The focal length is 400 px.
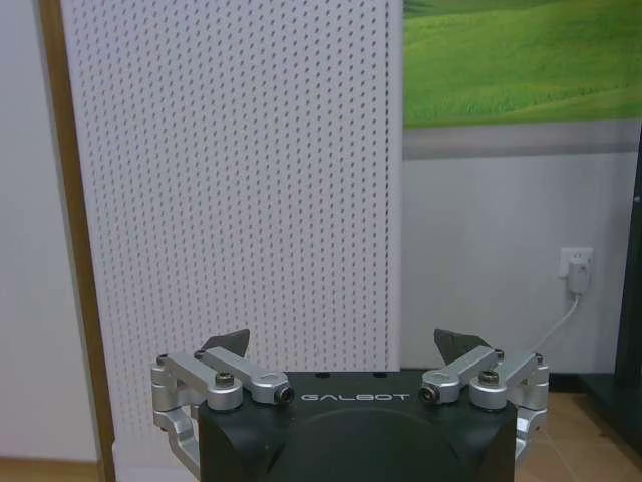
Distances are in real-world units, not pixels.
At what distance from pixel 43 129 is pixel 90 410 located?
552mm

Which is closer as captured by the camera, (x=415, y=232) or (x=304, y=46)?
(x=304, y=46)

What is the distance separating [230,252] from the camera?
0.67 metres

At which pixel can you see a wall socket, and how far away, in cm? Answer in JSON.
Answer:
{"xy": [576, 254], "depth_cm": 109.0}

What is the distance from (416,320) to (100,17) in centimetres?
103.4

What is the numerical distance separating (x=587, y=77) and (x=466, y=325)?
2.412 feet

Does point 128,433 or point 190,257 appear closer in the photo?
point 190,257

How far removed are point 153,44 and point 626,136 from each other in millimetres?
1138

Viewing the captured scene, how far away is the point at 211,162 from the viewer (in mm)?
650

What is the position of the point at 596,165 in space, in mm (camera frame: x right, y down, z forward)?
(730, -220, 1048)

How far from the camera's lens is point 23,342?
0.79 m

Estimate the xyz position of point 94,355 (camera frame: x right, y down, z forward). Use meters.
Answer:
(-0.458, 0.218, 0.788)

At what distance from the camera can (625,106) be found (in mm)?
1015

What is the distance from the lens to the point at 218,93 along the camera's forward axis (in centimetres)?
63.0

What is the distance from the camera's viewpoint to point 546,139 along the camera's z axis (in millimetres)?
1053

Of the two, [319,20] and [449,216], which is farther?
[449,216]

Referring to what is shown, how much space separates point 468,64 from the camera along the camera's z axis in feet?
3.43

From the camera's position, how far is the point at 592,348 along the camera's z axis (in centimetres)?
113.3
